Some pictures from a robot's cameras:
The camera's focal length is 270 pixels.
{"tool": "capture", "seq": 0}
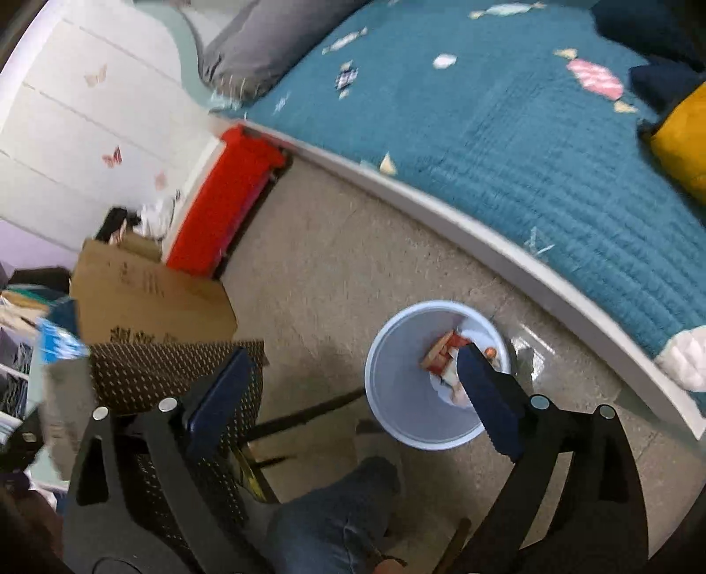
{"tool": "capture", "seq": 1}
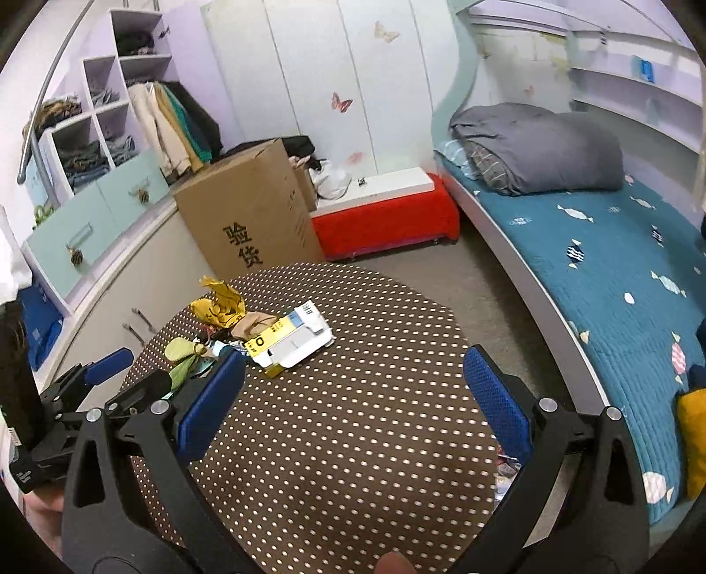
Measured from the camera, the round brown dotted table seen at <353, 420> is 23.4 centimeters away.
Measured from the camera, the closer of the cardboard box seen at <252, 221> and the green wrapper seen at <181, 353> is the green wrapper.
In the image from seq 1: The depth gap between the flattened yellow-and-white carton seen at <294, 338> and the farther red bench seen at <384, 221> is 113.9 centimeters.
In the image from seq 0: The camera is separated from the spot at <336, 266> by 93.6 centimeters.
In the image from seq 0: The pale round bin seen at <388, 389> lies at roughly 48.8 centimeters from the camera.
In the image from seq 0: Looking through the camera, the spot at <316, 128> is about 49.4 centimeters away.
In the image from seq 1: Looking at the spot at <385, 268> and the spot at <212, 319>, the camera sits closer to the spot at <212, 319>.
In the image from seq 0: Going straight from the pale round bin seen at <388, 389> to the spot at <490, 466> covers 36.5 centimeters.
